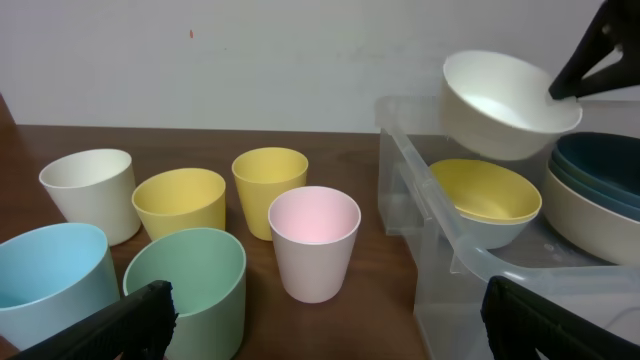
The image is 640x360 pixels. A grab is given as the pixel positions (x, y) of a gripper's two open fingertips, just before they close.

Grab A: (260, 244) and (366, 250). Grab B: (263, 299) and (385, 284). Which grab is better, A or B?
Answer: A

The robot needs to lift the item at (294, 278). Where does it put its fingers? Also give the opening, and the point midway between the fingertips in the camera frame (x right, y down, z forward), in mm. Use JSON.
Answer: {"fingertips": [[261, 237], [366, 239]], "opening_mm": 90, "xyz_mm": [-7, 49, 278]}

